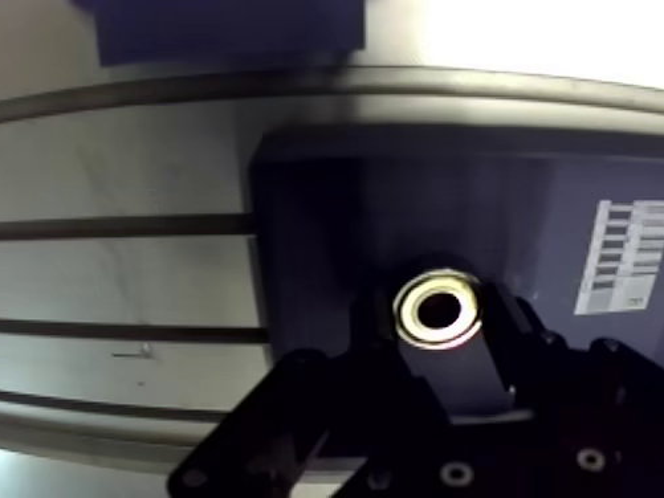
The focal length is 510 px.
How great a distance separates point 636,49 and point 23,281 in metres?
0.26

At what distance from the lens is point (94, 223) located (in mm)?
183

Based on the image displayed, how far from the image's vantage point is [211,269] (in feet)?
0.61

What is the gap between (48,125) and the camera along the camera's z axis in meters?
0.16

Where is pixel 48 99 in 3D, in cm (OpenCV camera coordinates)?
(-10.4, -5.5, 16.0)

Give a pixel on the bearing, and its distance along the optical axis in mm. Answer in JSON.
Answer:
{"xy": [438, 310], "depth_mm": 180}

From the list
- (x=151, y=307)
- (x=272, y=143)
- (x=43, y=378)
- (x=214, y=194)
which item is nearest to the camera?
(x=272, y=143)

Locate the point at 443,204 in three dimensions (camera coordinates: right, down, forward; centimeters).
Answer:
(3.7, -1.5, 16.6)

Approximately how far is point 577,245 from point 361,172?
0.08 meters

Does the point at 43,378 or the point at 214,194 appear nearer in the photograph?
the point at 214,194

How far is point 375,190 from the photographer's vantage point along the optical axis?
16.4 cm

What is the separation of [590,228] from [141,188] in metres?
0.16

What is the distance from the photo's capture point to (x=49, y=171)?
16.8cm

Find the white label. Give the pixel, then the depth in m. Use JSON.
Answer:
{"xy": [623, 256], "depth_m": 0.173}

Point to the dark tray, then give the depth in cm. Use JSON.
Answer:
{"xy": [320, 199], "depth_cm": 16.6}

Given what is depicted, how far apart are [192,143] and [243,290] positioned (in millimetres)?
60

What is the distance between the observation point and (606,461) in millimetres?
76

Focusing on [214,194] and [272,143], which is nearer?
[272,143]

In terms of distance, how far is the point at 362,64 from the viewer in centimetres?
15.1

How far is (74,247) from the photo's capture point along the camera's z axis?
184 millimetres
